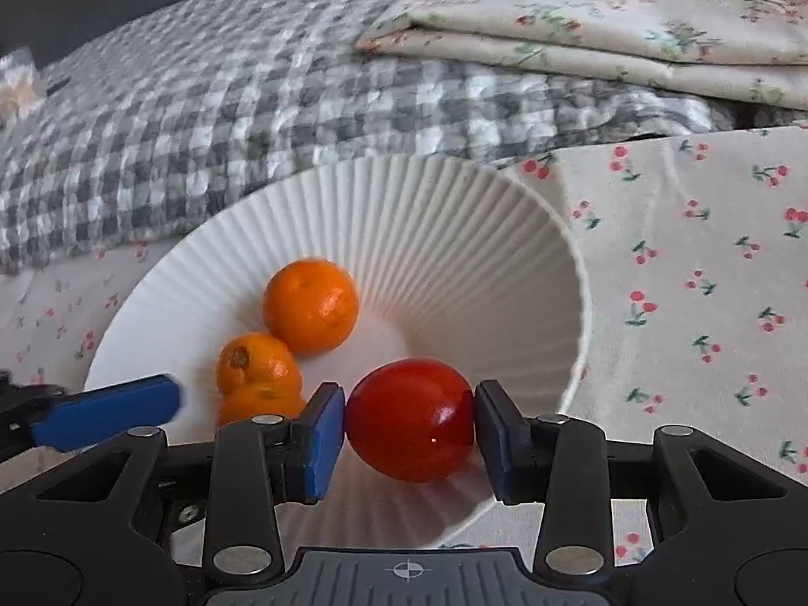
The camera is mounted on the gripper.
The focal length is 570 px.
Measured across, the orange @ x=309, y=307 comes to 0.041 m.
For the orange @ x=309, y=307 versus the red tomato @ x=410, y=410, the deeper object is the orange.
